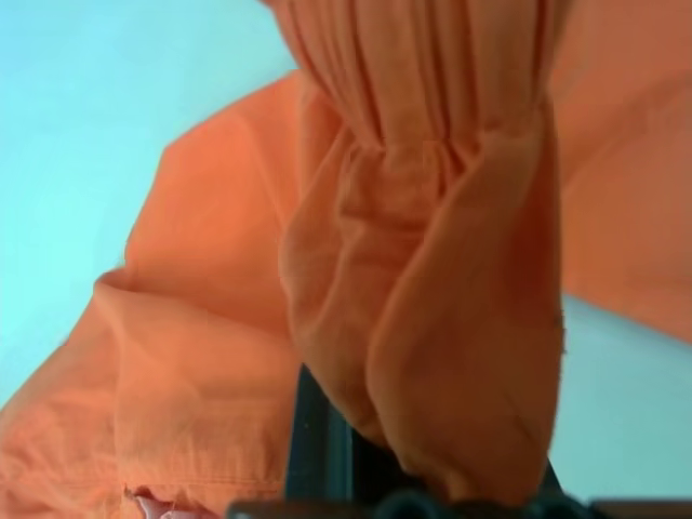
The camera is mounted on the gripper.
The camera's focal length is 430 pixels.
### Need the closer of the point at <396, 142> and the point at <673, 106> to the camera.
The point at <396, 142>.

### Depth check: which is nearer the camera, the point at <402, 203> or the point at <630, 94>?
The point at <402, 203>.

### How far off is the point at <606, 43> from whoever took this picture? (Unit: centimeters)
13.4 cm.

